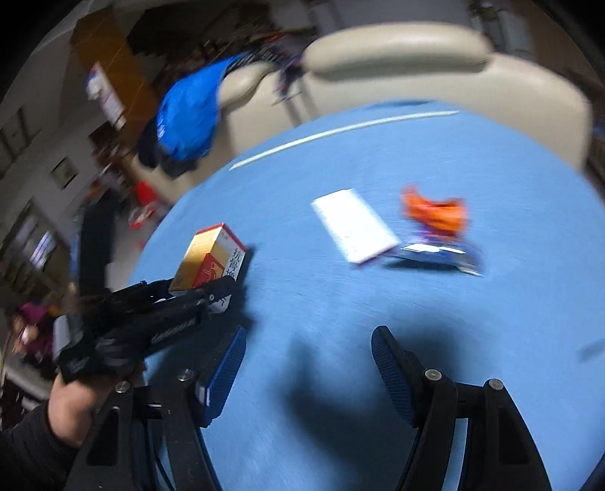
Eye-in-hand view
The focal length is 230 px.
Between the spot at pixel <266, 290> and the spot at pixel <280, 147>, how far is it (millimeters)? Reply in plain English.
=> The distance separating the spot at pixel <280, 147> and the spot at pixel <266, 290> is roughly 387 millimeters.
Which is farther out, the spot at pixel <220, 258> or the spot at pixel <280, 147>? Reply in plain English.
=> Out of the spot at pixel <220, 258> and the spot at pixel <280, 147>, the one further from the camera is the spot at pixel <280, 147>.
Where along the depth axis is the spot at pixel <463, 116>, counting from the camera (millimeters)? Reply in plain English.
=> The camera is separated from the spot at pixel <463, 116> by 357 millimeters.
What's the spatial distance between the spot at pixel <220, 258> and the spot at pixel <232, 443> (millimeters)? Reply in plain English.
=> Measured in 3D, the distance from the spot at pixel <220, 258> to the spot at pixel <232, 443> is 169 millimeters.
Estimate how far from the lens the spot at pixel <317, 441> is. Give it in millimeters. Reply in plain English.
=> The spot at pixel <317, 441> lies at roughly 127 millimeters from the camera.
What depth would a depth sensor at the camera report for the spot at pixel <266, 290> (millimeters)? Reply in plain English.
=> In this image, the depth of the spot at pixel <266, 290> is roughly 228 millimeters.
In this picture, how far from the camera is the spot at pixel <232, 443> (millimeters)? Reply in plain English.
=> From where the picture was taken, the spot at pixel <232, 443> is about 139 millimeters away.
